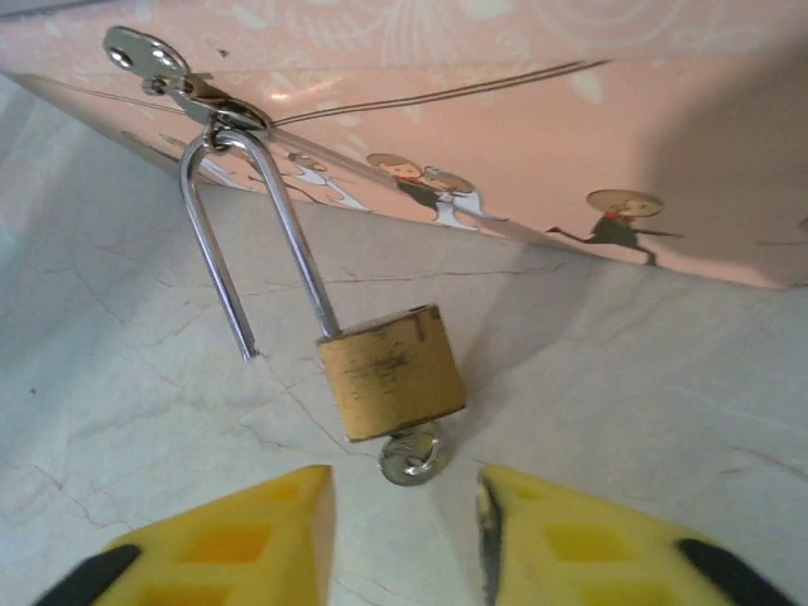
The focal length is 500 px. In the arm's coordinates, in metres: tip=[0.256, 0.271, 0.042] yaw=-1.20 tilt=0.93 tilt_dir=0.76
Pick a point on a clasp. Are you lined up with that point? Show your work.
Clasp: at (191, 89)
Where the gripper would land if it went straight down: (464, 493)
Error right in the picture ≈ -0.030 m
Error up in the picture ≈ 0.078 m
Picture right, in the arm's axes = (cos(yaw), sin(yaw)) = (cos(-1.20), sin(-1.20)) = (0.362, -0.932)
Picture up, in the arm's axes = (-sin(yaw), cos(yaw)) = (0.932, 0.362)
Move = error right · picture right + error up · picture up = -0.030 · (0.362, -0.932) + 0.078 · (0.932, 0.362) = (0.062, 0.056) m
New position = tip + move = (0.256, 0.271) + (0.062, 0.056) = (0.318, 0.327) m
Length of the move = √(0.062² + 0.056²) = 0.084 m
Lined up (within 0.02 m)? 0.084 ≥ 0.02, so no
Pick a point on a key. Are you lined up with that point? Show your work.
Key: at (410, 458)
Where the gripper would land if it went straight down: (464, 493)
Error right in the picture ≈ -0.011 m
Error up in the picture ≈ 0.008 m
Picture right, in the arm's axes = (cos(yaw), sin(yaw)) = (cos(-1.20), sin(-1.20)) = (0.362, -0.932)
Picture up, in the arm's axes = (-sin(yaw), cos(yaw)) = (0.932, 0.362)
Move = error right · picture right + error up · picture up = -0.011 · (0.362, -0.932) + 0.008 · (0.932, 0.362) = (0.003, 0.013) m
New position = tip + move = (0.256, 0.271) + (0.003, 0.013) = (0.259, 0.284) m
Length of the move = √(0.003² + 0.013²) = 0.013 m
Lined up (within 0.02 m)? 0.013 < 0.02, so yes
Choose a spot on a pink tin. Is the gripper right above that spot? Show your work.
Pink tin: at (530, 114)
Where the gripper would land if it went straight down: (464, 493)
Error right in the picture ≈ 0.036 m
Error up in the picture ≈ 0.053 m
Picture right, in the arm's axes = (cos(yaw), sin(yaw)) = (cos(-1.20), sin(-1.20)) = (0.362, -0.932)
Picture up, in the arm's axes = (-sin(yaw), cos(yaw)) = (0.932, 0.362)
Move = error right · picture right + error up · picture up = 0.036 · (0.362, -0.932) + 0.053 · (0.932, 0.362) = (0.062, -0.014) m
New position = tip + move = (0.256, 0.271) + (0.062, -0.014) = (0.318, 0.257) m
Length of the move = √(0.062² + (-0.014)²) = 0.064 m
Lined up (within 0.02 m)? 0.064 ≥ 0.02, so no
